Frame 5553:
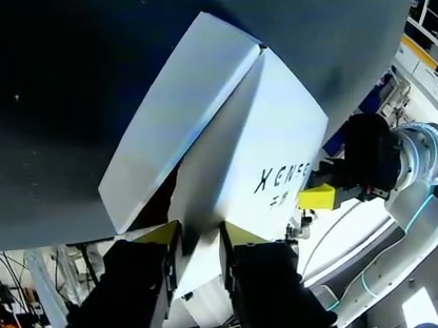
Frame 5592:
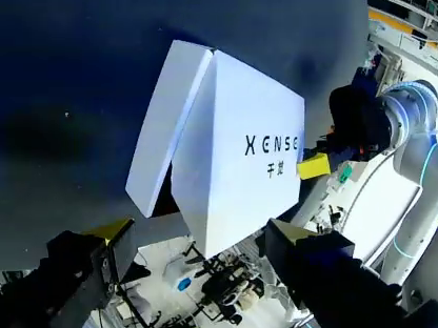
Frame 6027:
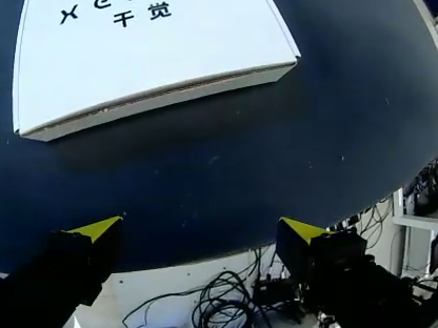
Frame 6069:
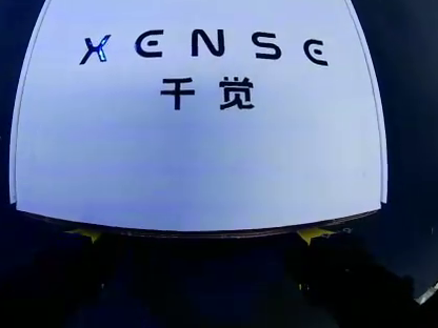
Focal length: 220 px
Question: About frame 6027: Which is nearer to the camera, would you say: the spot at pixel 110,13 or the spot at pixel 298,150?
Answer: spot at pixel 110,13

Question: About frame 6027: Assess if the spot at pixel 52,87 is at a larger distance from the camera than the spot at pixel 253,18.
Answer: no

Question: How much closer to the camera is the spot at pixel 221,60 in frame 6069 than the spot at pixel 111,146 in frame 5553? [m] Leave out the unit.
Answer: 0.043

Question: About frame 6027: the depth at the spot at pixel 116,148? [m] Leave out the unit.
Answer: 0.143

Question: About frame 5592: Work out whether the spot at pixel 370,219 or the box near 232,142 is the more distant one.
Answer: spot at pixel 370,219

